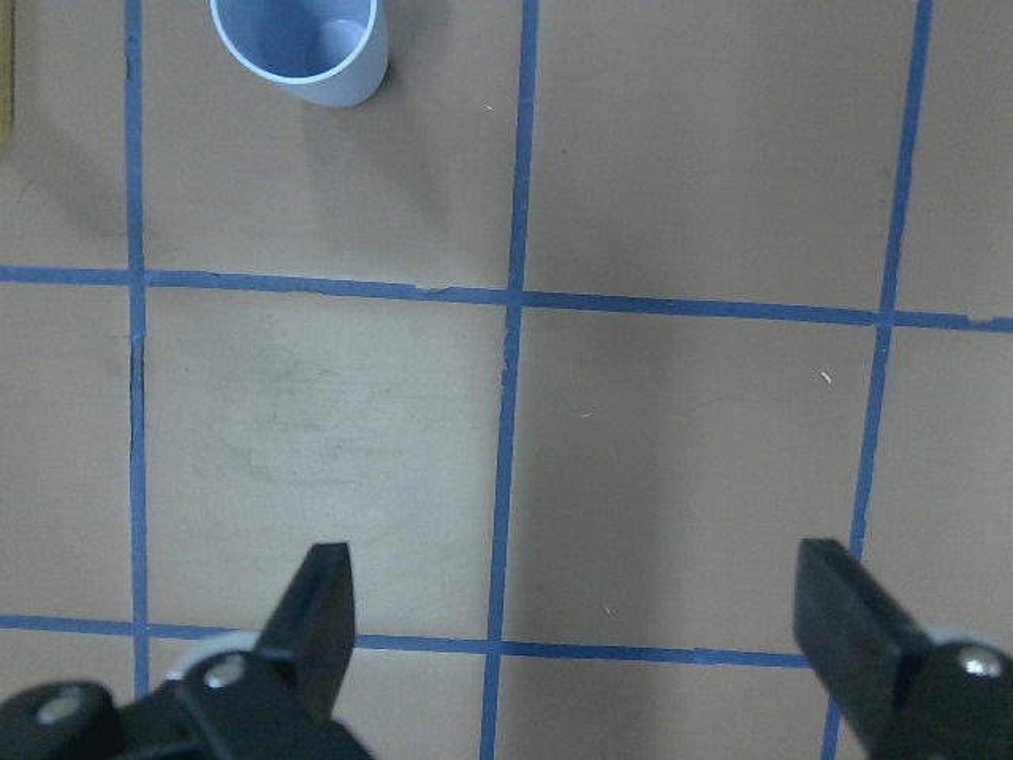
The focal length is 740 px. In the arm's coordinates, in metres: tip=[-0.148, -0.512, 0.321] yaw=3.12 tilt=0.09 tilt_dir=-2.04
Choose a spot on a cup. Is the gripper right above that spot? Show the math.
Cup: pixel (322, 48)
Spot straight below the gripper: (528, 377)
Gap right in the image ≈ -0.122 m
Gap up in the image ≈ 0.202 m
Image right, in the arm's axes = (cos(yaw), sin(yaw)) = (cos(3.12), sin(3.12)) = (-1.000, 0.022)
Image up, in the arm's axes = (-sin(yaw), cos(yaw)) = (-0.022, -1.000)
Move = gap right · image right + gap up · image up = -0.122 · (-1.000, 0.022) + 0.202 · (-0.022, -1.000) = (0.118, -0.205) m
New position = tip + move = (-0.148, -0.512) + (0.118, -0.205) = (-0.030, -0.717) m
Distance to move = √(0.118² + (-0.205)²) = 0.237 m
Lined up (within 0.02 m)? 0.237 ≥ 0.02, so no
